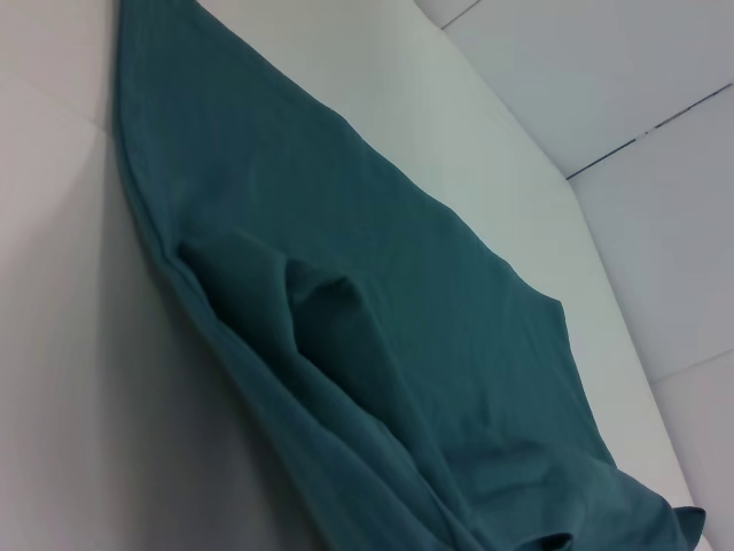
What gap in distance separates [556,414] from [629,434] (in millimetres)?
213

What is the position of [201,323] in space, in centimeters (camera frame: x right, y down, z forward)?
(-6.3, 1.7, 27.9)

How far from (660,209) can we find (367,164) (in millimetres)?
664

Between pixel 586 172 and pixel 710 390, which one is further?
pixel 586 172

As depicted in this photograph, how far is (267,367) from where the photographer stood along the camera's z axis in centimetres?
29.0

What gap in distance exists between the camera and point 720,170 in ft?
3.19

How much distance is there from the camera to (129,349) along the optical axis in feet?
0.84

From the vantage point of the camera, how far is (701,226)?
3.155ft

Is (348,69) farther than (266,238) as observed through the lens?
Yes

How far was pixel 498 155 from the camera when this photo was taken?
83.9cm

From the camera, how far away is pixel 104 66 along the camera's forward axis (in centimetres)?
32.2

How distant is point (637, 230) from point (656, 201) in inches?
1.92

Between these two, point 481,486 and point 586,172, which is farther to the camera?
point 586,172

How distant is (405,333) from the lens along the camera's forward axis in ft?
1.41

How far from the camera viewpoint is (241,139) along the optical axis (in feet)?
1.25

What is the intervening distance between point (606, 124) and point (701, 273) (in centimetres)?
26.7

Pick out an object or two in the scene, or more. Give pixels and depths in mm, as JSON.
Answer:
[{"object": "shirt", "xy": [345, 346], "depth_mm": 340}]

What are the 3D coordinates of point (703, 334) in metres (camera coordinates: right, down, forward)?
(0.444, 0.070, 0.911)
